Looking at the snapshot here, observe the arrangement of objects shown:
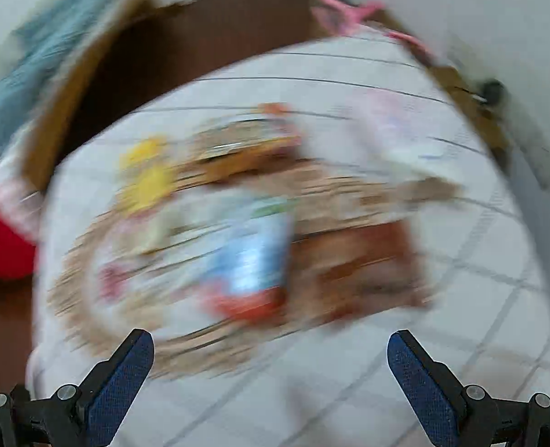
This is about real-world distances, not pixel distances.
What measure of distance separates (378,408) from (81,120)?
1.88m

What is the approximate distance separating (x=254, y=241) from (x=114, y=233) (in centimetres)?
18.7

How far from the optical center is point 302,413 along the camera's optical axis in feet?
0.55

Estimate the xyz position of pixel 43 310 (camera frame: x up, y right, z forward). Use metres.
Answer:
(-0.108, -0.317, 0.271)

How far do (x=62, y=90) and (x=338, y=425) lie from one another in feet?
3.77

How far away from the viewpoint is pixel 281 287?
19.1cm

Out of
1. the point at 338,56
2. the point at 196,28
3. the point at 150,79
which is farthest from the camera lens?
the point at 196,28

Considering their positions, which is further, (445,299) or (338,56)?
(338,56)

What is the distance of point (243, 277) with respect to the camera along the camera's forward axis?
18.5 cm

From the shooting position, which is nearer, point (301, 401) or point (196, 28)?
point (301, 401)

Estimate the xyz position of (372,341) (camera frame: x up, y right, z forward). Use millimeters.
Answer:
(-81, 70, 177)

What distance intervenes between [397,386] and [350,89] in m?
0.28

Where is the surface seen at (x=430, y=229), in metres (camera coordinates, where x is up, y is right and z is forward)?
(-0.002, 0.122, 0.198)

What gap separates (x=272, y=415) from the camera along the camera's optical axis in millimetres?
171

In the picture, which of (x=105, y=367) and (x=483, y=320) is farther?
(x=483, y=320)

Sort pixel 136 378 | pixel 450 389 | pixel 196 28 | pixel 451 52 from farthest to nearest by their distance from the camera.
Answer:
pixel 196 28, pixel 451 52, pixel 136 378, pixel 450 389

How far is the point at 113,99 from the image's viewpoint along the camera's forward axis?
130.2 cm

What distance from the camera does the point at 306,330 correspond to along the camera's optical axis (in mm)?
192

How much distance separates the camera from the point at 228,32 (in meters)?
1.28

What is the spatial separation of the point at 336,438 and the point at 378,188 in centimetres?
19.8

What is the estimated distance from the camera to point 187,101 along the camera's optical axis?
1.108 feet

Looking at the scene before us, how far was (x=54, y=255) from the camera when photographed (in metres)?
0.30

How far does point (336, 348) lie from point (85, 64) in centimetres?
132.3
